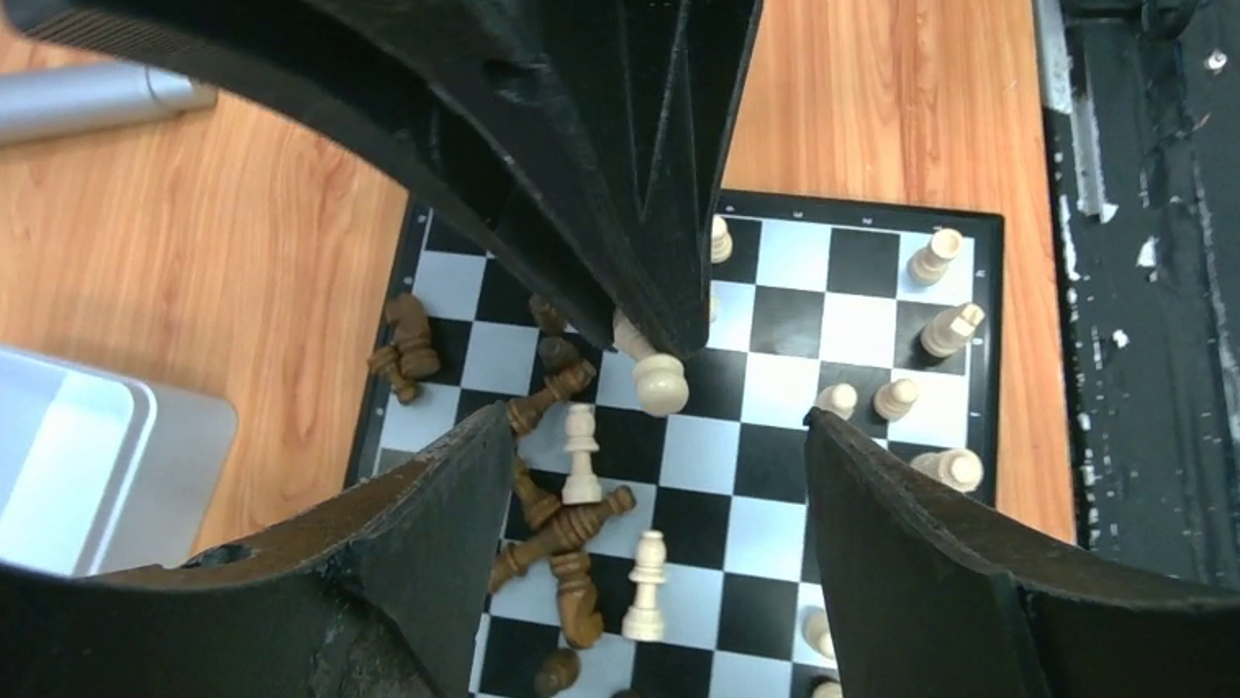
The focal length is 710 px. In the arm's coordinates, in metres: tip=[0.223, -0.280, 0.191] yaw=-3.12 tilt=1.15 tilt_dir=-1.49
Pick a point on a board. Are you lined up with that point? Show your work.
Board: pixel (828, 310)
Spot straight below the gripper: (658, 424)
Error right in the picture ≈ 0.055 m
Error up in the picture ≈ 0.074 m
Picture right, in the arm's axes = (cos(yaw), sin(yaw)) = (cos(-3.12), sin(-3.12)) = (-1.000, -0.022)
Picture up, in the arm's axes = (-sin(yaw), cos(yaw)) = (0.022, -1.000)
Move = error right * picture right + error up * picture up = 0.055 * (-1.000, -0.022) + 0.074 * (0.022, -1.000) = (-0.053, -0.075) m
New position = tip + move = (0.223, -0.280) + (-0.053, -0.075) = (0.170, -0.355) m
Distance to move = sqrt((-0.053)^2 + (-0.075)^2) = 0.092 m
Lined up (within 0.02 m)? 0.092 >= 0.02, so no
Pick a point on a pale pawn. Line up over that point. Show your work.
Pale pawn: pixel (644, 628)
Spot straight below the gripper: (658, 424)
Error right in the picture ≈ -0.024 m
Error up in the picture ≈ -0.060 m
Picture right, in the arm's axes = (cos(yaw), sin(yaw)) = (cos(-3.12), sin(-3.12)) = (-1.000, -0.022)
Picture up, in the arm's axes = (-sin(yaw), cos(yaw)) = (0.022, -1.000)
Move = error right * picture right + error up * picture up = -0.024 * (-1.000, -0.022) + (-0.060) * (0.022, -1.000) = (0.023, 0.061) m
New position = tip + move = (0.223, -0.280) + (0.023, 0.061) = (0.246, -0.219) m
Distance to move = sqrt(0.023^2 + 0.061^2) = 0.065 m
Already lined up (within 0.02 m)? 0.065 >= 0.02, so no
